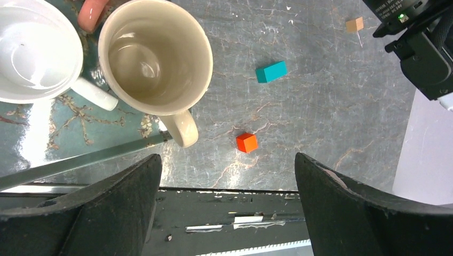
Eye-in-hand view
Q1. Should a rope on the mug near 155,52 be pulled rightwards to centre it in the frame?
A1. Yes

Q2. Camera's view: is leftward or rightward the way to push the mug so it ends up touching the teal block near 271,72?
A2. Rightward

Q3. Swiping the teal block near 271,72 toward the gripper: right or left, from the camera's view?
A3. Left

